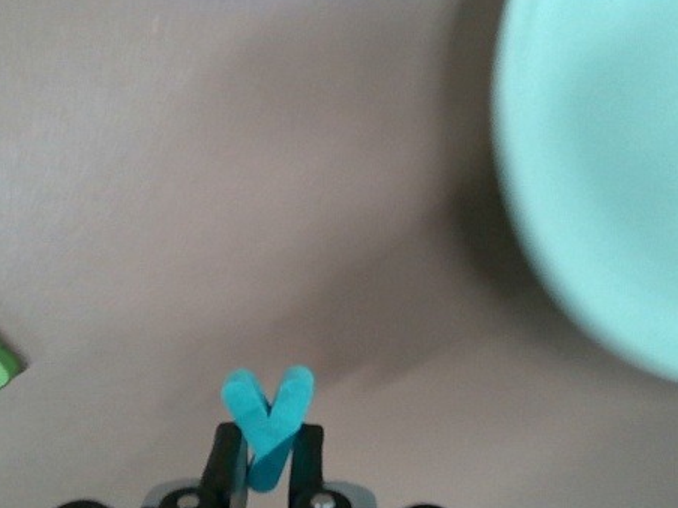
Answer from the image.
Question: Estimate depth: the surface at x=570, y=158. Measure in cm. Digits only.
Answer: 18.4

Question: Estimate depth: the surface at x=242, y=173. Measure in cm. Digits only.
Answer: 18.3

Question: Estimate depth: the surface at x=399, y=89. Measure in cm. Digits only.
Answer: 18.0

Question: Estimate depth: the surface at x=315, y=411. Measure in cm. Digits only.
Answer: 20.8

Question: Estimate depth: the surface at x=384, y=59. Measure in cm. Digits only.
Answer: 17.7

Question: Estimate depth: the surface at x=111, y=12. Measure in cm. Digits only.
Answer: 16.6

